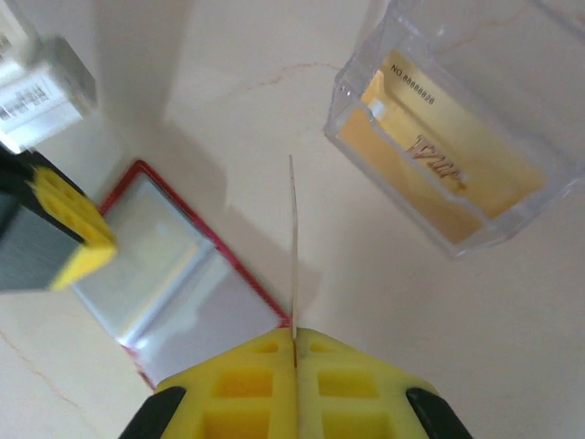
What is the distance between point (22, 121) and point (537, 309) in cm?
24.8

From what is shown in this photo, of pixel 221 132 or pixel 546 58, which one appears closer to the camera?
pixel 546 58

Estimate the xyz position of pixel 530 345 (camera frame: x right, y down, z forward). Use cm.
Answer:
(12.1, 6.3, 17.9)

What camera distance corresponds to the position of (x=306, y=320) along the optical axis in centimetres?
21.1

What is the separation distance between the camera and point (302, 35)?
215 millimetres

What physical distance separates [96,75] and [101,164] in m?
0.065

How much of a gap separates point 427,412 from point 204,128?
0.211 metres

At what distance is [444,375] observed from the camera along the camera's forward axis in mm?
190

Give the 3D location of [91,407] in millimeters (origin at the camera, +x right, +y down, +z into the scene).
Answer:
(-142, 134, 253)

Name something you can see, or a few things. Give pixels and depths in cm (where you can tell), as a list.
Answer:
- worktop (229, 74): 22.7 cm
- gold card (439, 165)
- clear plastic box (512, 110)
- card holder (175, 275): 22.3 cm

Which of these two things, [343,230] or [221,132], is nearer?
[343,230]

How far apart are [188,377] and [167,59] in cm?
23.0

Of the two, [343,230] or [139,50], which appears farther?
[139,50]

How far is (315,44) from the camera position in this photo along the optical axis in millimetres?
212

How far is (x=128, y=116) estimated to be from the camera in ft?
0.813

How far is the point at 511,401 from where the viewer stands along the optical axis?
0.181 meters

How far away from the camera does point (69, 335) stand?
0.260 metres

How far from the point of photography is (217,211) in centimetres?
22.8
